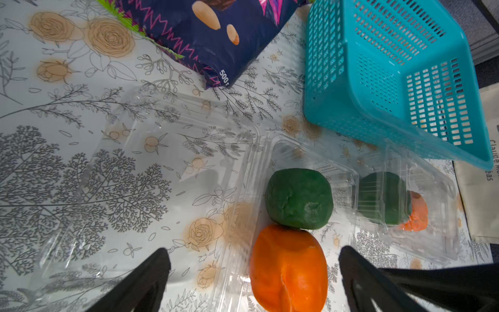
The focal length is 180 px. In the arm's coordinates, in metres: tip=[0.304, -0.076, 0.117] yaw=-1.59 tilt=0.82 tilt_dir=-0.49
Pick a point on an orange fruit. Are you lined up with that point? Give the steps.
Orange fruit: pixel (289, 270)
Spot straight below the gripper: (210, 228)
Gap right in the picture ≈ 0.051 m
Gap up in the picture ≈ -0.025 m
Picture right, in the arm's axes = (cos(yaw), sin(yaw)) = (cos(-1.59), sin(-1.59)) = (-0.019, -1.000)
Picture up, in the arm's axes = (-sin(yaw), cos(yaw)) = (1.000, -0.019)
Move = gap right × picture right + gap up × picture up = 0.051 × (-0.019, -1.000) + (-0.025) × (1.000, -0.019) = (-0.026, -0.051) m
Target = tip + move = (0.304, -0.076) + (-0.026, -0.051) = (0.278, -0.127) m
Distance to move = √((-0.026)² + (-0.051)²) = 0.057 m
Lined up (within 0.02 m)? 0.057 ≥ 0.02, so no
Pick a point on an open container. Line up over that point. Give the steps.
Open container: pixel (251, 167)
Spot straight below the gripper: (210, 228)
Gap right in the picture ≈ 0.047 m
Gap up in the picture ≈ 0.064 m
Picture right, in the arm's axes = (cos(yaw), sin(yaw)) = (cos(-1.59), sin(-1.59)) = (-0.019, -1.000)
Picture up, in the arm's axes = (-sin(yaw), cos(yaw)) = (1.000, -0.019)
Move = gap right × picture right + gap up × picture up = 0.047 × (-0.019, -1.000) + 0.064 × (1.000, -0.019) = (0.063, -0.048) m
Target = tip + move = (0.304, -0.076) + (0.063, -0.048) = (0.367, -0.124) m
Distance to move = √(0.063² + (-0.048)²) = 0.079 m
Lined up already (within 0.02 m)? 0.079 ≥ 0.02, so no
